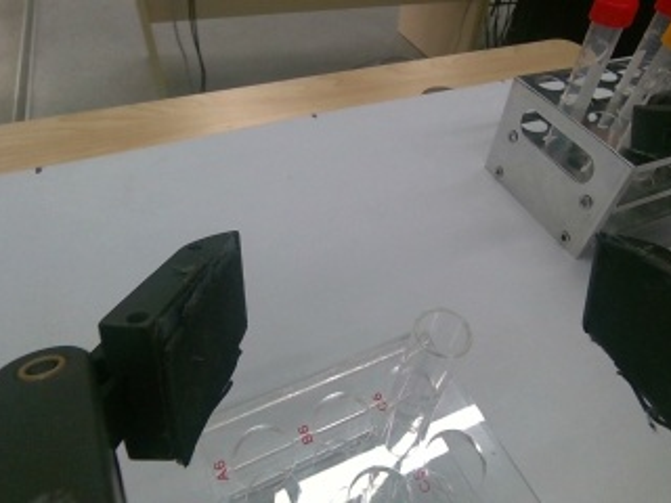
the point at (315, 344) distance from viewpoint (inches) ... 9
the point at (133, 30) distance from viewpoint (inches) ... 83
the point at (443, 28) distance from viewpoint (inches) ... 72
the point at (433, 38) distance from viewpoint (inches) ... 77
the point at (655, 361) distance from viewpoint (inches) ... 3
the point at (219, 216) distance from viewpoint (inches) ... 12
